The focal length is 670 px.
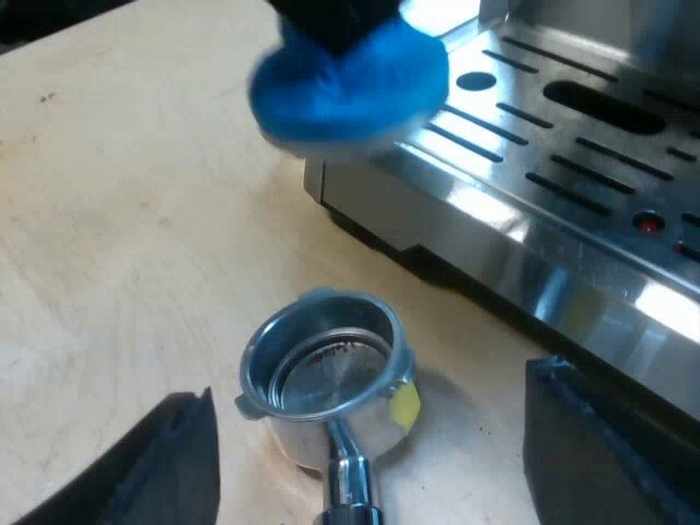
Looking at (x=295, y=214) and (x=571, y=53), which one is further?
(x=295, y=214)

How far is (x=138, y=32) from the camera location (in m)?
0.54

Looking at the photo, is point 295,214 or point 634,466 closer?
point 634,466

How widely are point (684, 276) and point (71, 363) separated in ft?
0.81

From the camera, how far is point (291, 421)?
21.6 cm

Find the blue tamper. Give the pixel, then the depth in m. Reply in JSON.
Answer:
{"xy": [350, 82], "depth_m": 0.151}

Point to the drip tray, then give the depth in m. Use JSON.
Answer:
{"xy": [547, 164], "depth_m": 0.266}

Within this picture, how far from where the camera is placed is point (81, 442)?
26.5 cm

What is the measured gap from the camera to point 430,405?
0.26 metres

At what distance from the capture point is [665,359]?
214mm

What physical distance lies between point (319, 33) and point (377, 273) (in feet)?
0.59

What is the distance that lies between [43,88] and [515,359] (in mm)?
400

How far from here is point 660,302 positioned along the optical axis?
21.4 cm

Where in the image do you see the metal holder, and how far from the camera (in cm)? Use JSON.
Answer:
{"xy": [323, 372], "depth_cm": 24.9}

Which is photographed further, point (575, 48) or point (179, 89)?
point (179, 89)

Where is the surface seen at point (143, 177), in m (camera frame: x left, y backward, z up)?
(0.126, -0.392, 0.056)

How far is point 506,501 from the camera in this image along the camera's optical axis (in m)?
0.23

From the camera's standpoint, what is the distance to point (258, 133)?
0.41m

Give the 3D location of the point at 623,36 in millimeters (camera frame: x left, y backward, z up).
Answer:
(-122, -312, 110)

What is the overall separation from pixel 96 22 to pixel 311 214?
33.7 centimetres
